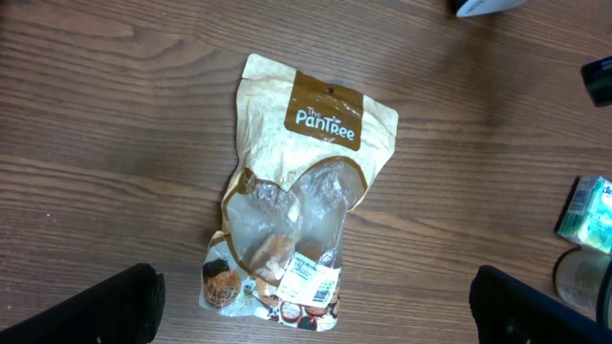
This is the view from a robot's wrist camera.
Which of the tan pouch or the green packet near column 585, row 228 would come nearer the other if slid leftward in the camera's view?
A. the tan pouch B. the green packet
B. the green packet
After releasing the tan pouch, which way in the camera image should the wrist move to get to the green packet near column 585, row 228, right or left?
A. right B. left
A. right
